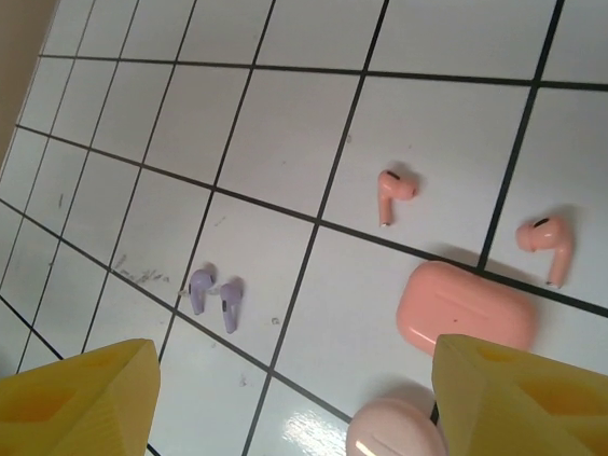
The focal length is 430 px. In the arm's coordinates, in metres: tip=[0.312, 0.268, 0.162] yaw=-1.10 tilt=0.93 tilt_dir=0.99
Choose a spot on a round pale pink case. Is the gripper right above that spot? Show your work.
Round pale pink case: at (394, 433)
Where the gripper would land: (463, 343)
Error right in the image ~ -0.033 m
Error up in the image ~ -0.041 m
Image right, in the arm's axes = (cos(yaw), sin(yaw)) = (cos(-1.10), sin(-1.10)) = (0.454, -0.891)
Image up, in the arm's axes = (-sin(yaw), cos(yaw)) = (0.891, 0.454)
Move = error right * image right + error up * image up = -0.033 * (0.454, -0.891) + (-0.041) * (0.891, 0.454) = (-0.052, 0.011) m
Goal = tip + move = (0.312, 0.268) + (-0.052, 0.011) = (0.260, 0.279) m
Distance to move = sqrt((-0.052)**2 + 0.011**2) = 0.053 m
Lined up (within 0.02 m)? 0.053 >= 0.02, so no
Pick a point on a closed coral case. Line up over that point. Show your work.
Closed coral case: at (466, 311)
Where the gripper would land: (463, 343)
Error right in the image ~ 0.008 m
Error up in the image ~ 0.014 m
Image right, in the arm's axes = (cos(yaw), sin(yaw)) = (cos(-1.10), sin(-1.10)) = (0.454, -0.891)
Image up, in the arm's axes = (-sin(yaw), cos(yaw)) = (0.891, 0.454)
Move = error right * image right + error up * image up = 0.008 * (0.454, -0.891) + 0.014 * (0.891, 0.454) = (0.016, -0.001) m
Goal = tip + move = (0.312, 0.268) + (0.016, -0.001) = (0.328, 0.267) m
Distance to move = sqrt(0.016**2 + (-0.001)**2) = 0.016 m
Lined up before the move (within 0.02 m)? 0.016 < 0.02, so yes
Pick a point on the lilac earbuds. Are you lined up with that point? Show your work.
Lilac earbuds: at (230, 306)
Where the gripper would land: (463, 343)
Error right in the image ~ -0.147 m
Error up in the image ~ 0.025 m
Image right, in the arm's axes = (cos(yaw), sin(yaw)) = (cos(-1.10), sin(-1.10)) = (0.454, -0.891)
Image up, in the arm's axes = (-sin(yaw), cos(yaw)) = (0.891, 0.454)
Move = error right * image right + error up * image up = -0.147 * (0.454, -0.891) + 0.025 * (0.891, 0.454) = (-0.044, 0.142) m
Goal = tip + move = (0.312, 0.268) + (-0.044, 0.142) = (0.268, 0.410) m
Distance to move = sqrt((-0.044)**2 + 0.142**2) = 0.149 m
Lined up (within 0.02 m)? 0.149 >= 0.02, so no
